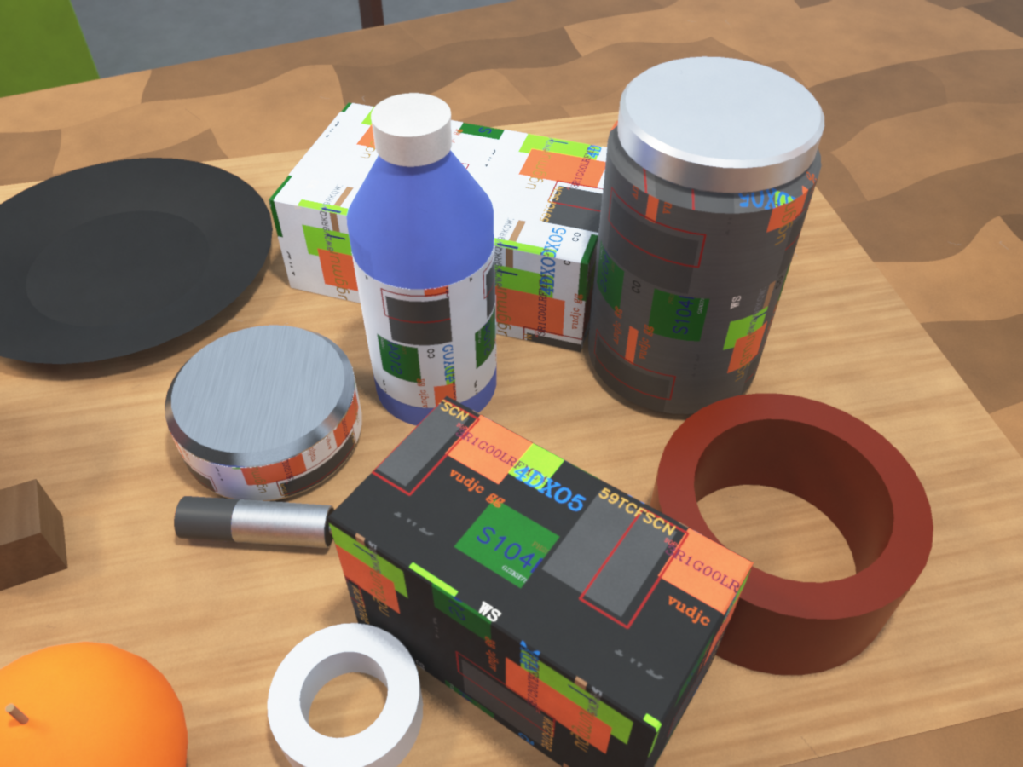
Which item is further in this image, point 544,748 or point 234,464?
point 234,464

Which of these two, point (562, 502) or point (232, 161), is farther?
point (232, 161)

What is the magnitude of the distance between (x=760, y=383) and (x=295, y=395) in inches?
9.01

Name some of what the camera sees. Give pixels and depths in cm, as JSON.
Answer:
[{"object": "jar", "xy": [699, 227], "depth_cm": 33.5}, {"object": "plate", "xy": [124, 257], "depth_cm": 49.7}]

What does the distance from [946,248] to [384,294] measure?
0.348m

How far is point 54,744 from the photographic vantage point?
255 millimetres

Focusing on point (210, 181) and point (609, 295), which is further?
point (210, 181)

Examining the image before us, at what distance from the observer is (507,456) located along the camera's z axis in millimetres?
308

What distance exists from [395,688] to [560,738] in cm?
6.3

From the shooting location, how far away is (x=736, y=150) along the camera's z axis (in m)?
0.320

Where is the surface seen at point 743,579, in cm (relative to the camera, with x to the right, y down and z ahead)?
(7.4, 6.3, 27.6)

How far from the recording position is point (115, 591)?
0.361 m

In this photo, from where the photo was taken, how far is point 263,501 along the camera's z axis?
0.372 meters

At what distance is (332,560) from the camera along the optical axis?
1.217 ft

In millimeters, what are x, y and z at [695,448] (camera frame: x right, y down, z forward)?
(75, 26, 351)

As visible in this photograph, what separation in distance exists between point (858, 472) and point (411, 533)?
0.189 meters

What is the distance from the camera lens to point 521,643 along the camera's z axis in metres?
0.262

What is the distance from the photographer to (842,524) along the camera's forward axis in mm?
377
